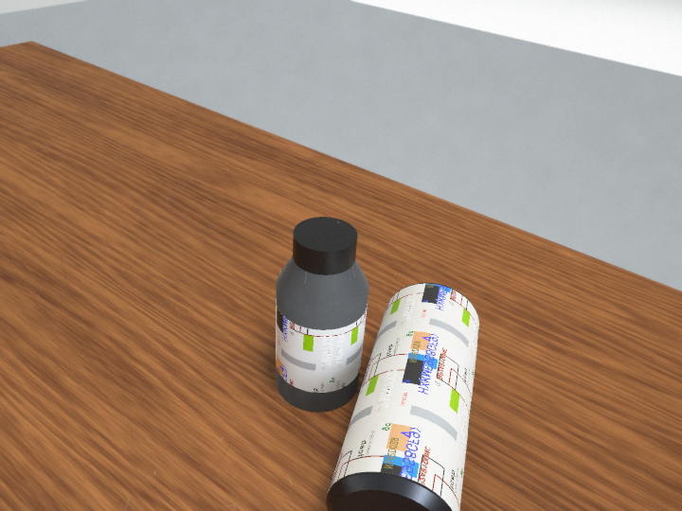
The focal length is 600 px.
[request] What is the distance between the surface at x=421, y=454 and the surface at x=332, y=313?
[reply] 7.6 cm.
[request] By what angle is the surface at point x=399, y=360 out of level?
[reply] 23 degrees.
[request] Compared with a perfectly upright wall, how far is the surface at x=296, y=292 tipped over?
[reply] 27 degrees.
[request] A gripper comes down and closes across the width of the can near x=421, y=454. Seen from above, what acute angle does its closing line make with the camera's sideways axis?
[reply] 12 degrees.
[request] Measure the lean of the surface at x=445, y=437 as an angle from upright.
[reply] 53 degrees.
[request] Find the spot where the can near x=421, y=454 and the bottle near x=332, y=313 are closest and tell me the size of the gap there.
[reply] 0.5 cm.
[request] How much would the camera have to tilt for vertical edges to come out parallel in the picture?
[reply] 35 degrees.
